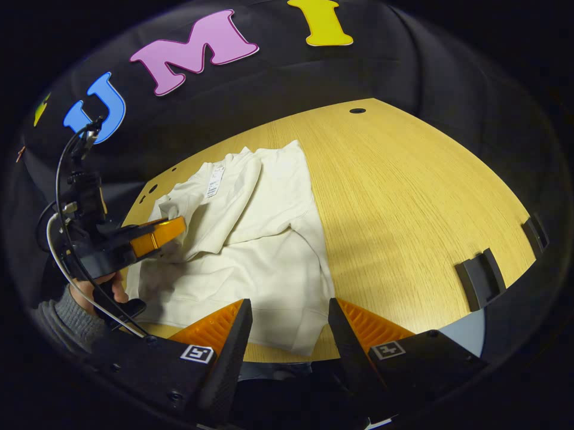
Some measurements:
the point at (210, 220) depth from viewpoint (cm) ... 33.8
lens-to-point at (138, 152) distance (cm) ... 57.5
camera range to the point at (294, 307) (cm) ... 19.0
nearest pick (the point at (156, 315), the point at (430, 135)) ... point at (156, 315)
